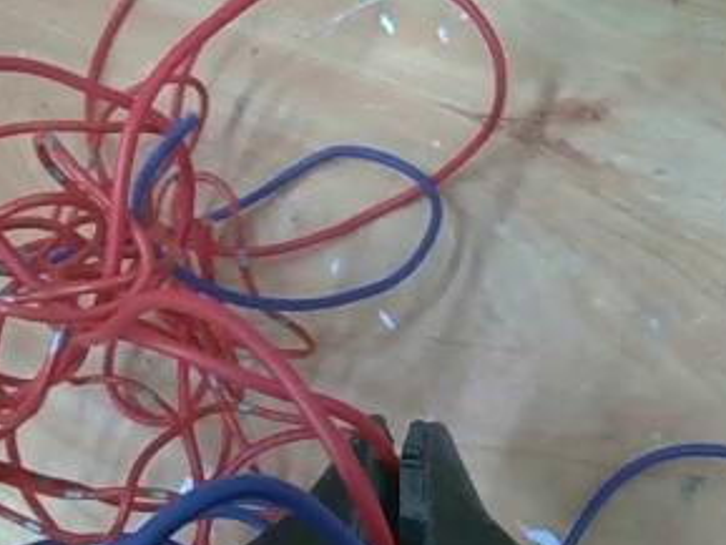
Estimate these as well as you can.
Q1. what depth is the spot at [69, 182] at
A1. 7.9 in.

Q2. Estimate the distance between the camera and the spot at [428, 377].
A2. 7.3 in.

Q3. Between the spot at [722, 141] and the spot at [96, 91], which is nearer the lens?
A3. The spot at [722, 141].

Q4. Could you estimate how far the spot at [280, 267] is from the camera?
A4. 7.8 in.

